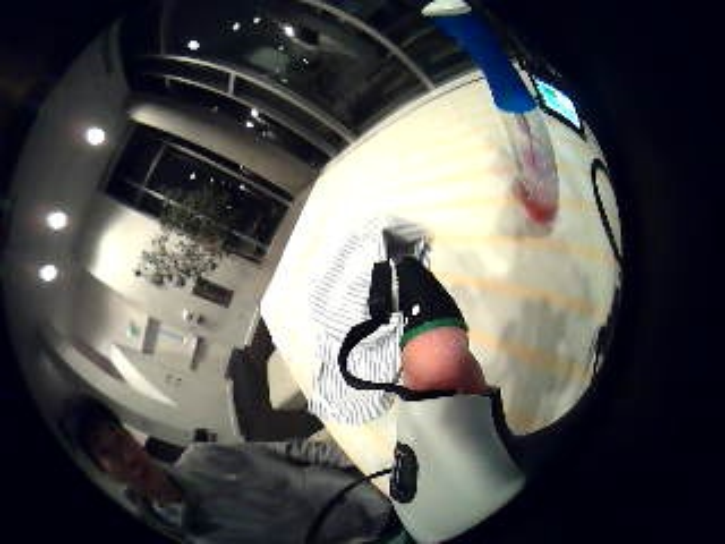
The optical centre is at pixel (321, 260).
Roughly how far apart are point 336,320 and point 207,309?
10.694 feet

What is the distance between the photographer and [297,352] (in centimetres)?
45.2

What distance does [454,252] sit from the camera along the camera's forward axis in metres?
0.219

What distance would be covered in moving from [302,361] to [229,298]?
3011 millimetres

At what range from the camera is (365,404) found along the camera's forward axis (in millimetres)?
220

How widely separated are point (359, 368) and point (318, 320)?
120 mm

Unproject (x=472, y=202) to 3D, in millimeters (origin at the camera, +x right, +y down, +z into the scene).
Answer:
(235, -90, 212)

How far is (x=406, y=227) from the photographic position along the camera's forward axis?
294 mm

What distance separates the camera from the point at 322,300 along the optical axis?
35.8 cm

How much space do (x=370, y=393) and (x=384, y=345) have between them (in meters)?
0.080

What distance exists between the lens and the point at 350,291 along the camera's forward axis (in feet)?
1.105

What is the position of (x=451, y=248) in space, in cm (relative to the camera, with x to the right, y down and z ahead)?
(19.4, -1.8, 22.4)

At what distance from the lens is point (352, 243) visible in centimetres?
37.7

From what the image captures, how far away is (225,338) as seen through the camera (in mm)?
2958

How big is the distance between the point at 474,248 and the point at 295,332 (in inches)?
19.42

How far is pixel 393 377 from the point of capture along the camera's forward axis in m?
0.205

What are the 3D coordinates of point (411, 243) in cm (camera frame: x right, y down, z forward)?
(15.5, -2.9, 28.5)

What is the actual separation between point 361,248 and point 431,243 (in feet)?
0.475
